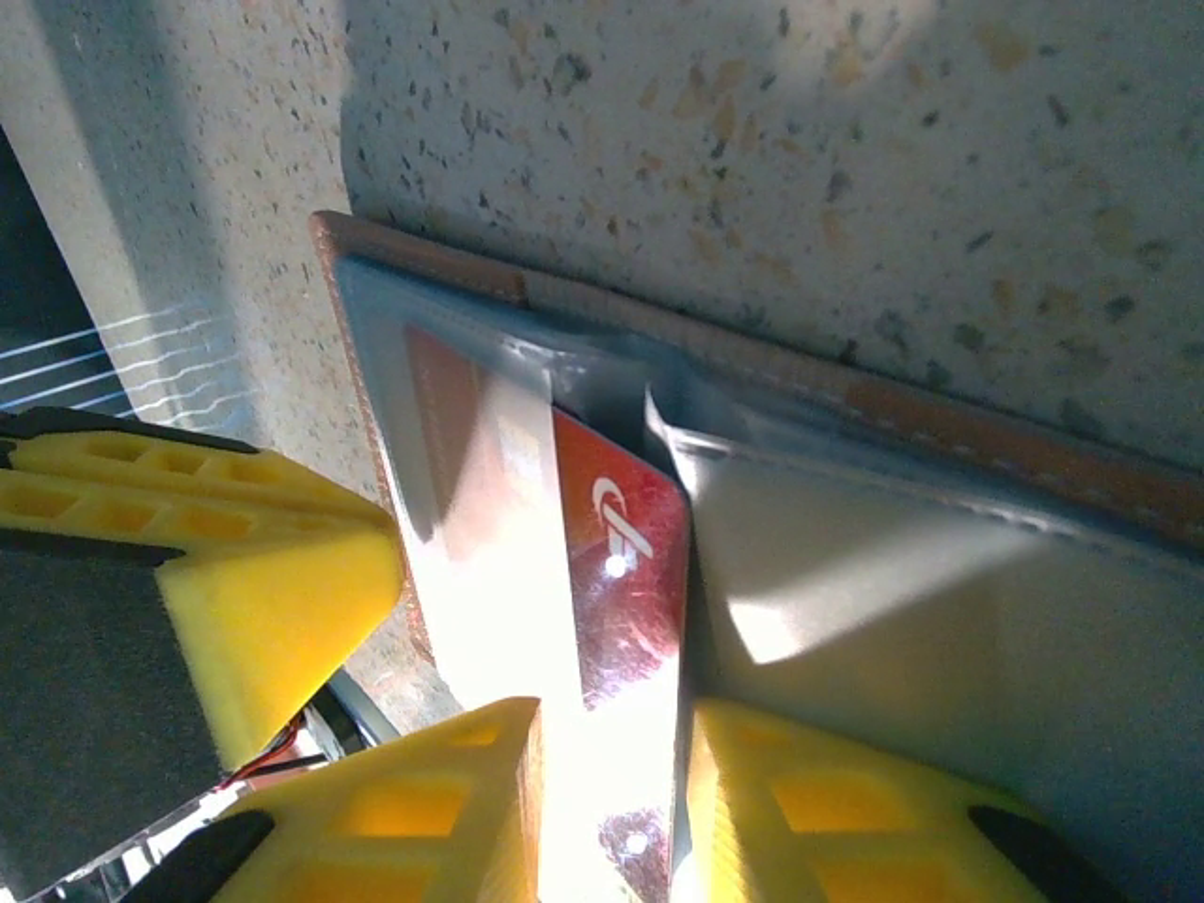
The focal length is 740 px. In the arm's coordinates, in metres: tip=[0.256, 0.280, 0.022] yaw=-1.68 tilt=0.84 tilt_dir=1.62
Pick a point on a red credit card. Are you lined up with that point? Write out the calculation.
Red credit card: pixel (631, 565)
Going straight down, the gripper lands at: (654, 702)
Error right in the image ≈ -0.003 m
Error up in the image ≈ 0.022 m
Image right, in the arm's axes = (cos(yaw), sin(yaw)) = (cos(-1.68), sin(-1.68)) = (-0.109, -0.994)
Image up, in the arm's axes = (-sin(yaw), cos(yaw)) = (0.994, -0.109)
Move = error right × image right + error up × image up = -0.003 × (-0.109, -0.994) + 0.022 × (0.994, -0.109) = (0.022, 0.001) m
Goal = tip + move = (0.256, 0.280) + (0.022, 0.001) = (0.278, 0.281) m
Distance to move = √(0.022² + 0.001²) = 0.022 m
Lined up (within 0.02 m)? 0.022 ≥ 0.02, so no
